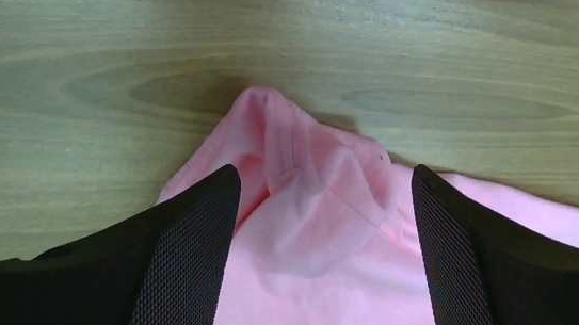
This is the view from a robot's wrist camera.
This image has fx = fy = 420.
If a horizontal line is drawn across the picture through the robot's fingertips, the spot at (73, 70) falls above it.
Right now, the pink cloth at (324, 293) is 111 mm from the gripper tips.
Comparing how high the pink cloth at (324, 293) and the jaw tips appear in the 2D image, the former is lower.
